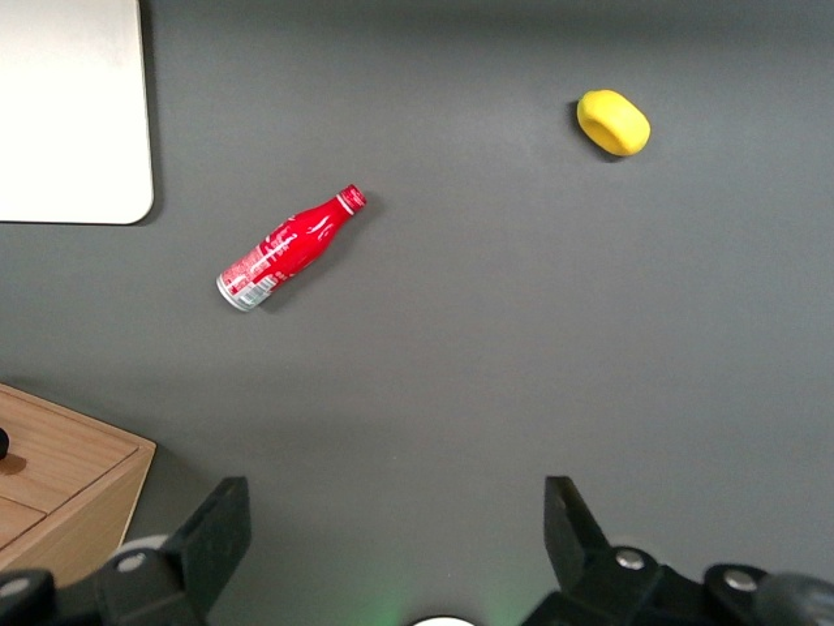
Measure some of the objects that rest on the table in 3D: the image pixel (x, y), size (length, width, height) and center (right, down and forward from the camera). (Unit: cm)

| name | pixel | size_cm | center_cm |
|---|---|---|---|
| yellow object | [607, 118] | [8.2, 4.8, 4.9] | [21.0, -20.8, 54.8] |
| red soda bottle | [246, 283] | [19.0, 5.2, 4.8] | [-13.8, -7.3, 57.2] |

